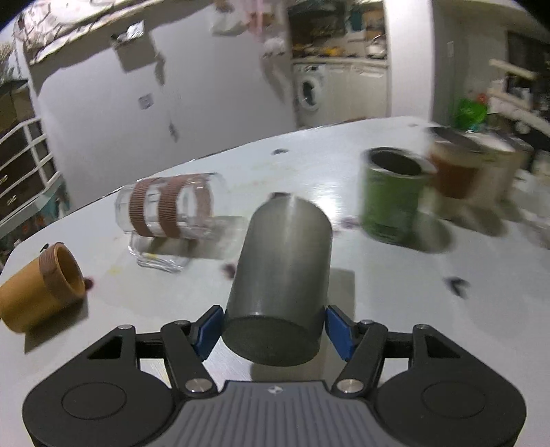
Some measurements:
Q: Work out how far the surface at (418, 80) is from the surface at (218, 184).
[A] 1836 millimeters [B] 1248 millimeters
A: [A] 1836 millimeters
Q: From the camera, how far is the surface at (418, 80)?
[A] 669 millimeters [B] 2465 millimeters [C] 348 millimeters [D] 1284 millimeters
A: [D] 1284 millimeters
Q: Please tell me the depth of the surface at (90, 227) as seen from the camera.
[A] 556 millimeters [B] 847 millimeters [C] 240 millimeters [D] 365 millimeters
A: [D] 365 millimeters
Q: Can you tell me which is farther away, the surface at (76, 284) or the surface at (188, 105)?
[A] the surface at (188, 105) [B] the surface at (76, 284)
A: [A] the surface at (188, 105)
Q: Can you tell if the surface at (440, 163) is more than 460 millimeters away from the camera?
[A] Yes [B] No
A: [B] No
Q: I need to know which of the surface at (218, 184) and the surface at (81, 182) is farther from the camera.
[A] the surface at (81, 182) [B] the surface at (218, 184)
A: [A] the surface at (81, 182)
